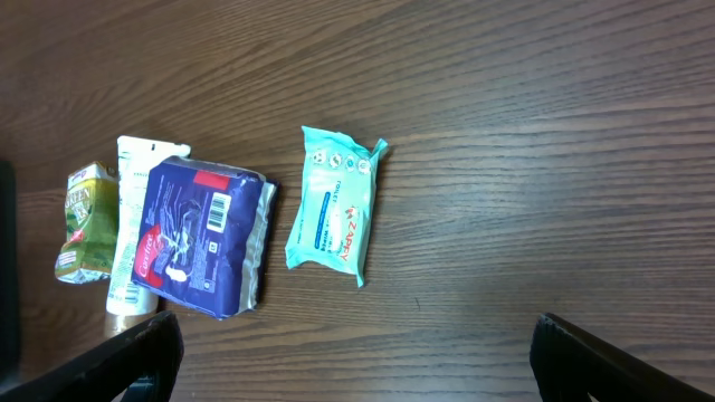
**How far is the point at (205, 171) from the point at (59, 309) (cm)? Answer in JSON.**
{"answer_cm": 34.4}

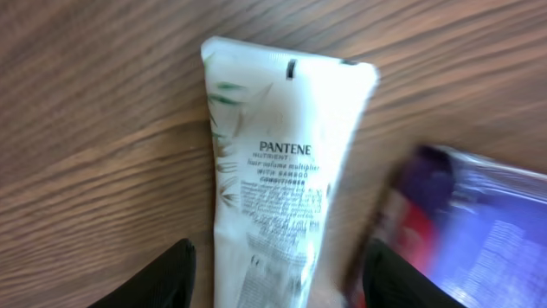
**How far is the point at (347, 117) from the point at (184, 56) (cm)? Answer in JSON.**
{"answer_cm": 8.9}

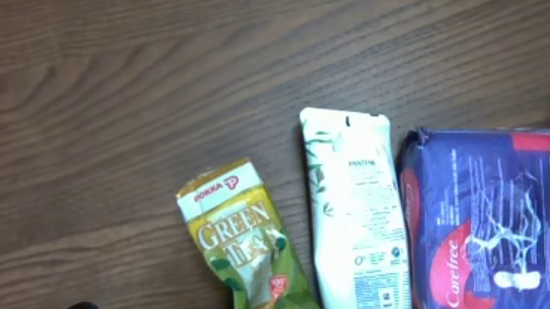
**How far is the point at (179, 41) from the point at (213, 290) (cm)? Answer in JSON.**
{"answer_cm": 18.3}

